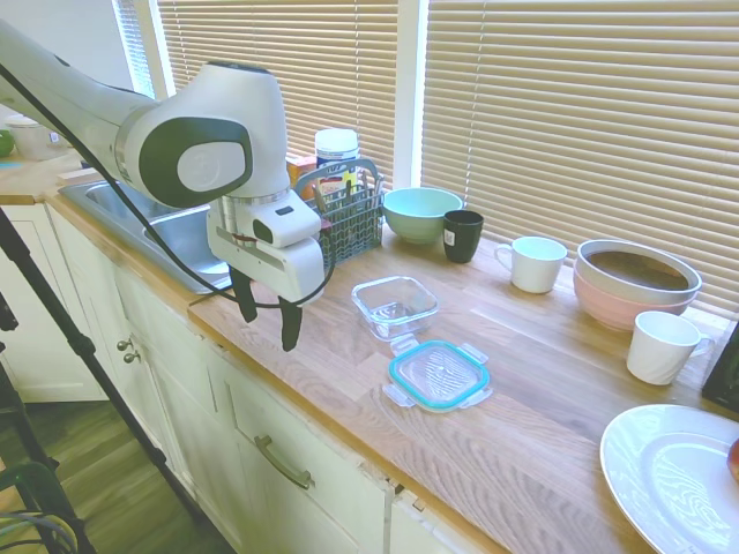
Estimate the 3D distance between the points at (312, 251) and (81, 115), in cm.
25.9
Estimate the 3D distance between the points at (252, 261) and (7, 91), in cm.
28.0
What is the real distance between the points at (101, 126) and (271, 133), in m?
0.162
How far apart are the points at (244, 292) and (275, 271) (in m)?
0.117
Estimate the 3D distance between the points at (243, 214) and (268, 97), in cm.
12.6
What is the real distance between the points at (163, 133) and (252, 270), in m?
0.220
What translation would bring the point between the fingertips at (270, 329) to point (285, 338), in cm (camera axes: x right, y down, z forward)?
3.0, 0.7, -4.3
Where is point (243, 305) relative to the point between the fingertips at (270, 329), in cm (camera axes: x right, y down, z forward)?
-4.1, -3.4, 0.4
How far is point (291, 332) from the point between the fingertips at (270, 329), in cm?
5.6
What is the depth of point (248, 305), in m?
0.646
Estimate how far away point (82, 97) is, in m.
0.428
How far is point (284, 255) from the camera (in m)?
0.497
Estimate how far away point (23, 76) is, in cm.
38.2
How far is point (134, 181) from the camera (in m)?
0.423
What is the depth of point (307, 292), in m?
0.518
